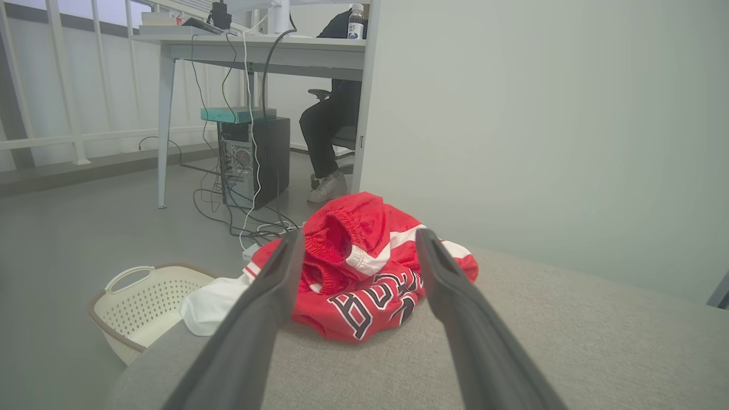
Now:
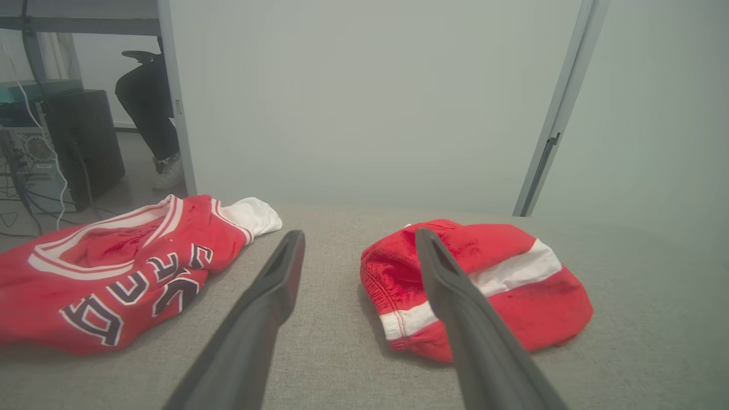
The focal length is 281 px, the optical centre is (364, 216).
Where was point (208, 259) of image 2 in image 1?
[420, 285]
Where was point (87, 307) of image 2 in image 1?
[353, 303]
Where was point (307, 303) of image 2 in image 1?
hidden
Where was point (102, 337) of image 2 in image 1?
[355, 330]
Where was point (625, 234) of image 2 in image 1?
out of view
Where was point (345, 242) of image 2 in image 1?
[530, 297]
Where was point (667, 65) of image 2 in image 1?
out of view
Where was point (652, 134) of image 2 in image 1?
out of view
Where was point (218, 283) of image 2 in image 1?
[421, 306]
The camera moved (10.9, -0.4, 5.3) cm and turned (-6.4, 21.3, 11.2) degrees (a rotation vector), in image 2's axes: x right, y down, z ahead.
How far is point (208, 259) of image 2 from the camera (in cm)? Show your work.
Match in image 1: (420, 285)
Lens distortion: small
Corrected for the turn = (420, 285) rotated by (6.4, -21.3, -11.2) degrees = (324, 250)
Parallax in x = 324 - 208 = 116 px
Pixels from centre = 324 - 364 = -40 px
Depth = (focal length · move right - pixels from centre · move ahead) / parallax = (281 · 10.9 - (-40) · 5.3) / 116 = (3062.9 - (-212)) / 116 = 3274.9 / 116 = 28.2 cm
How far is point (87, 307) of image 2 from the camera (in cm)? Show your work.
Match in image 1: (353, 303)
Lens distortion: too large to triangulate
Estimated depth ≈ 19.2 cm
